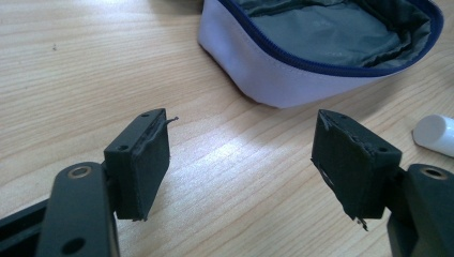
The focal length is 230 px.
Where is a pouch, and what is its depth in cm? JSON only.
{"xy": [343, 56], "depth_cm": 20.3}
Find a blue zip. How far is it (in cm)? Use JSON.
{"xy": [337, 71], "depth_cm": 13.2}
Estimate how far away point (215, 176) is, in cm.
12.9
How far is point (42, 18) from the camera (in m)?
0.158
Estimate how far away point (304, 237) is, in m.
0.122
